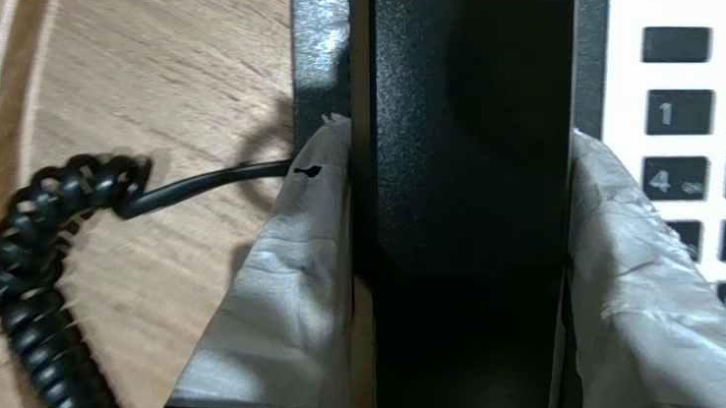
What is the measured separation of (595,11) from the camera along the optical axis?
145mm

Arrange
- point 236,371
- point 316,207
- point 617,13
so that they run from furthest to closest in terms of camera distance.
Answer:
point 617,13
point 316,207
point 236,371

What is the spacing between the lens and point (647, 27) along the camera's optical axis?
14.6 centimetres

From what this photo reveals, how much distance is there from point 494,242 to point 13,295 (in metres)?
0.13

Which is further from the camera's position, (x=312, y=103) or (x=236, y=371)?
(x=312, y=103)

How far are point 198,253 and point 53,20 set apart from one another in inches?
2.98

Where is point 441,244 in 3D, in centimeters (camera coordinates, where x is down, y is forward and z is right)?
(0.7, 11.4, 1.4)

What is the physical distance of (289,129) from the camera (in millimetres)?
177

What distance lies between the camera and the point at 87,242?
0.607 feet

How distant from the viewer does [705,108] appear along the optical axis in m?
0.15

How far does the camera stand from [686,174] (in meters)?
0.15

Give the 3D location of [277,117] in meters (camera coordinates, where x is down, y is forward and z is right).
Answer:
(-0.024, 0.177, -0.023)

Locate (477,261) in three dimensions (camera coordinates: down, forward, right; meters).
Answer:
(0.010, 0.114, 0.021)

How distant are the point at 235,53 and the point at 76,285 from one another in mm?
81

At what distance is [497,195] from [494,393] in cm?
3.7

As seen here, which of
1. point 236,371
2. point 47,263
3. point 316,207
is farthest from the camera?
point 47,263

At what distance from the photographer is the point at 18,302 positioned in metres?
0.17

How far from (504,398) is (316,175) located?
54mm

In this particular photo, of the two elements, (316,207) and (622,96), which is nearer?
(316,207)

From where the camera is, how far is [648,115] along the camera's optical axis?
0.493ft

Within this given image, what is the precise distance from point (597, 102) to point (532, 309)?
0.199 feet

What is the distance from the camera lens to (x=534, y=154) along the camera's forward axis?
0.11 m
